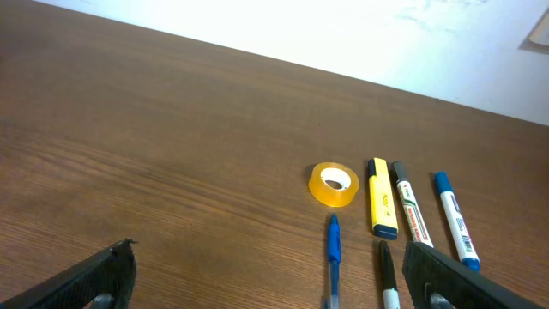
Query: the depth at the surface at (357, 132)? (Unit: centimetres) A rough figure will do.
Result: 44 centimetres.
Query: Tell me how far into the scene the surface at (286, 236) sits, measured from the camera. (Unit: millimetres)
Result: 273 millimetres.
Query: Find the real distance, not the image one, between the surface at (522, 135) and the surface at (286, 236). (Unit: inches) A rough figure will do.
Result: 21 inches.
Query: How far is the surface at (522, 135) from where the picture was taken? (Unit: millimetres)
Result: 523 millimetres.
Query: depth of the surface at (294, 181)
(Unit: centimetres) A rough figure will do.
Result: 33 centimetres.
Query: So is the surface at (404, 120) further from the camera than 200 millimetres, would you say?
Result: Yes.
